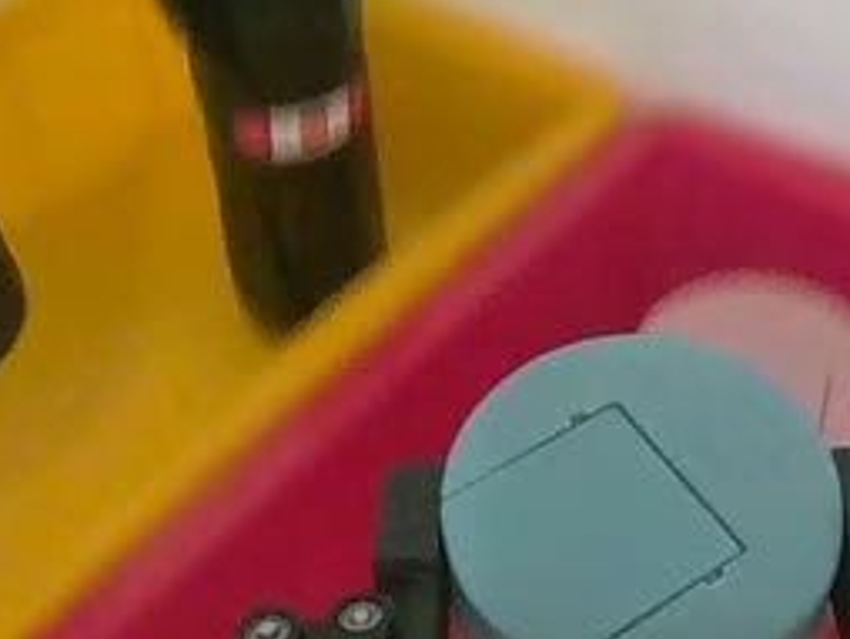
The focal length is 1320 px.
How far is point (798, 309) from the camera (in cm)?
25.9
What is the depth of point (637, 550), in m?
0.148
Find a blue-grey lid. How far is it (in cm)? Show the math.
Location: (637, 490)
Edge pixels: (446, 543), (838, 543)
Size in the image = 838 − 446 = 392 px
Real size ≈ 4.5 cm
Depth = focal length × real size ÷ size in the image = 1320 × 4.5 ÷ 392 = 15.2 cm
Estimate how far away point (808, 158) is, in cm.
31.9
